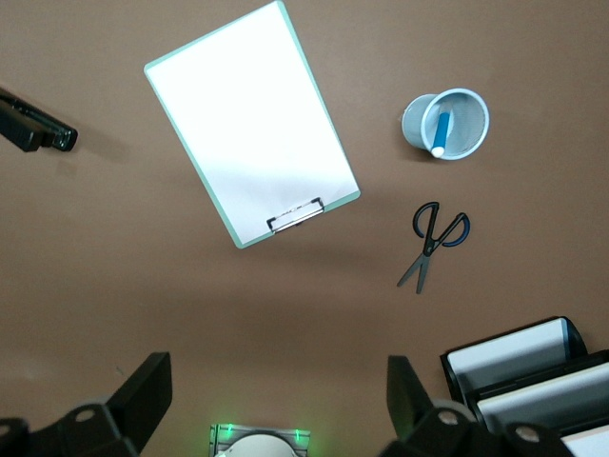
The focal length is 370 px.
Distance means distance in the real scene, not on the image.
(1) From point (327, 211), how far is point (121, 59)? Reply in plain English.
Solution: A string stretched from point (327, 211) to point (121, 59) would measure 38.0 centimeters.
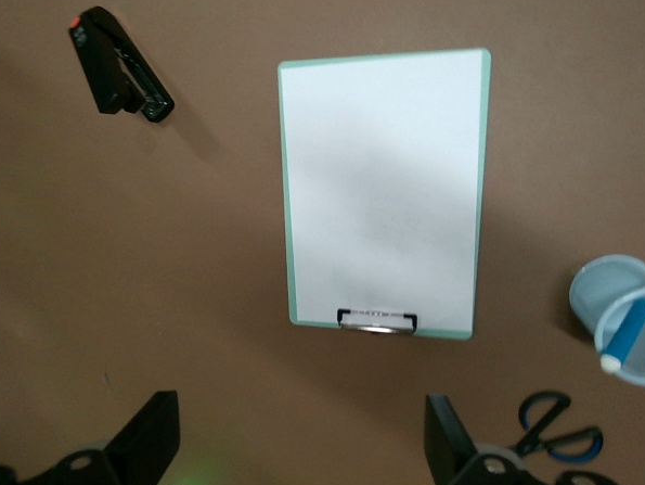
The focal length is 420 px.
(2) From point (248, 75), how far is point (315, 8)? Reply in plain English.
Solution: A string stretched from point (248, 75) to point (315, 8) would measure 10.2 centimeters.
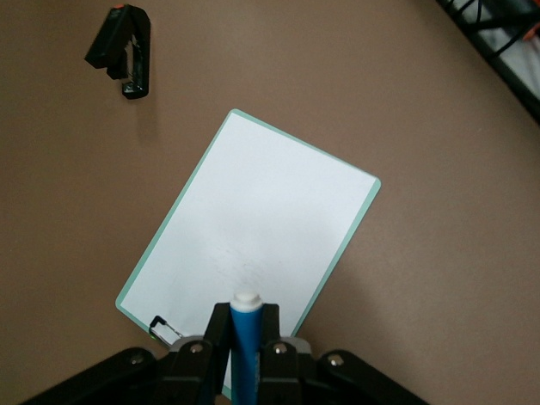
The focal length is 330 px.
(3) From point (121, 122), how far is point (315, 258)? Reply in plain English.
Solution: A string stretched from point (121, 122) to point (315, 258) would measure 34.8 centimeters.
